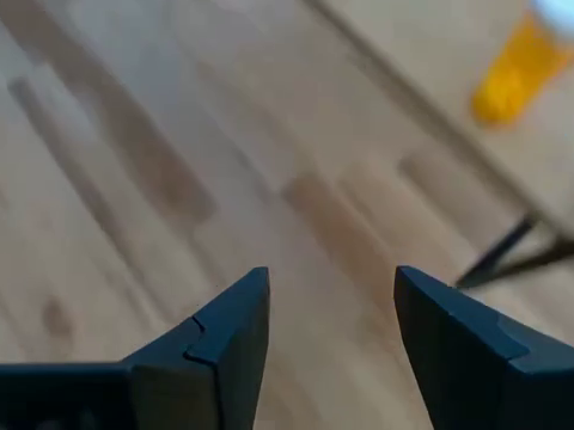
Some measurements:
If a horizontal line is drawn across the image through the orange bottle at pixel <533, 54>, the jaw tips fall below it.
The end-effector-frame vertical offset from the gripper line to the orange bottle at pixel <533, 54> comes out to 62mm up.
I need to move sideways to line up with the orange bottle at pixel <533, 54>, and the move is 75mm right.
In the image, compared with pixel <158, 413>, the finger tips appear higher.
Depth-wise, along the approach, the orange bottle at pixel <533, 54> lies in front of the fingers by 59mm.
